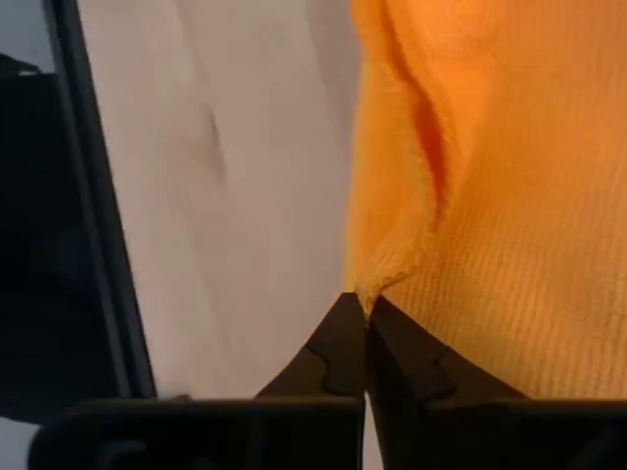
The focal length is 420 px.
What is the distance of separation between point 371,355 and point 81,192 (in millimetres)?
166

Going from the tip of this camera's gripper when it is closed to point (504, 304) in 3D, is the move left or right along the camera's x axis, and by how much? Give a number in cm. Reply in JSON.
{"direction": "right", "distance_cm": 3.6}

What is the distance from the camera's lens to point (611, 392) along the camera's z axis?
0.100 meters

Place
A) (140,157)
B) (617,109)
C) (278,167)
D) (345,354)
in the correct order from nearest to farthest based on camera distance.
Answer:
(345,354) < (617,109) < (278,167) < (140,157)

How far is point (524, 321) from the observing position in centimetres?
10.8

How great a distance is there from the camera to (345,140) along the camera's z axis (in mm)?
149

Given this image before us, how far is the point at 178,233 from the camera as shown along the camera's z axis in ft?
0.581

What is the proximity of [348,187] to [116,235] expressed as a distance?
10.7 centimetres

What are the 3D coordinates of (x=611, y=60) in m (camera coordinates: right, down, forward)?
(0.076, -0.044, 0.105)

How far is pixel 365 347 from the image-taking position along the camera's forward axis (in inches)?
3.00

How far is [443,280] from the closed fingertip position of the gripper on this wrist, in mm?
24

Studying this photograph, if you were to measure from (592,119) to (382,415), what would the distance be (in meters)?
0.091

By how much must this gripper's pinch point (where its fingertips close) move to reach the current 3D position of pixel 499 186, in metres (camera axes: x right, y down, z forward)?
(0.037, -0.033, 0.008)

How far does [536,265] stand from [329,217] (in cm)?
6.9

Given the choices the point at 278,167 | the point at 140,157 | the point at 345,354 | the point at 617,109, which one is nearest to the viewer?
the point at 345,354

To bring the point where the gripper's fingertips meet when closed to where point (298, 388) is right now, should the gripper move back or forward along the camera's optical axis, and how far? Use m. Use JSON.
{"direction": "back", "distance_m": 0.048}

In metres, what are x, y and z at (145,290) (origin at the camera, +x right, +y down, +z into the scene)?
(-0.071, 0.024, 0.184)

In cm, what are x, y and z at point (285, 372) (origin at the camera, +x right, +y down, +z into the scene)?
(-0.4, 2.1, 6.6)

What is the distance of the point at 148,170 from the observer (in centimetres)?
18.2

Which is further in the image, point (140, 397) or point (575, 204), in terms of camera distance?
point (140, 397)

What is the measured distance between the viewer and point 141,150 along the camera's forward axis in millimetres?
183

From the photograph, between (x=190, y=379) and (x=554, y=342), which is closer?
(x=554, y=342)

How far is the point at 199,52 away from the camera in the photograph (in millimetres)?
171

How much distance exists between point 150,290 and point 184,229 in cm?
3.2

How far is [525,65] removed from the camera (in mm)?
116

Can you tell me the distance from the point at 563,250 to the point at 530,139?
31 millimetres

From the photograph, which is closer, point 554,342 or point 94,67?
point 554,342
